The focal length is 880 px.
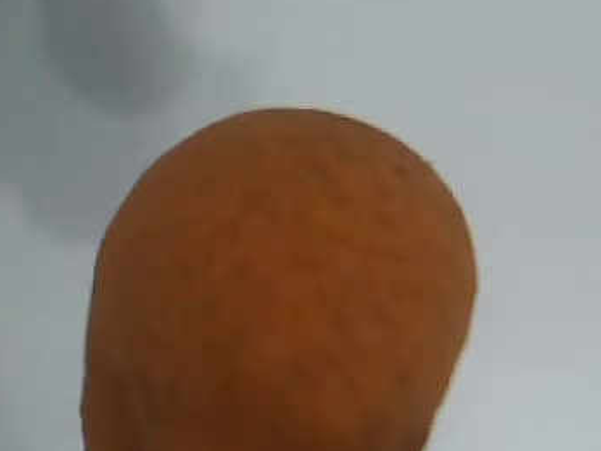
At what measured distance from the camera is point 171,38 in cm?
35.3

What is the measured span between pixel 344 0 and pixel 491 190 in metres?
0.09

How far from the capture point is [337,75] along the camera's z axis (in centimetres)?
35.1

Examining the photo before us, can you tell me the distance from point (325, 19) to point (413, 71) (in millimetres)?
40

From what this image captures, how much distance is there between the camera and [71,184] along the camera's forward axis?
351 mm

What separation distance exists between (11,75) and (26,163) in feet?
0.12

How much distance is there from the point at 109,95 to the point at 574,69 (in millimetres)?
181

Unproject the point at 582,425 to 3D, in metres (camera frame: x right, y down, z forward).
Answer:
(0.107, 0.076, 0.344)

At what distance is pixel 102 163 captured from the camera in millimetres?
351

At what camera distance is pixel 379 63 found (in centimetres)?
35.1

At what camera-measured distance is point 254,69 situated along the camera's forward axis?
35.2cm

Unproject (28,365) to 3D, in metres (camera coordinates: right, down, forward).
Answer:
(-0.109, 0.056, 0.348)

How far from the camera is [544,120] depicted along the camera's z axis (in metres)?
0.35

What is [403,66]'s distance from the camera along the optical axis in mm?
351

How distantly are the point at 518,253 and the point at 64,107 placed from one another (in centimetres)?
18.8

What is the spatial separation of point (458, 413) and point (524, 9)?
0.16 meters

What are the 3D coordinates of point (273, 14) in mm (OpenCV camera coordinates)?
(-11, -83, 353)

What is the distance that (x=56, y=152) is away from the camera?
352 mm
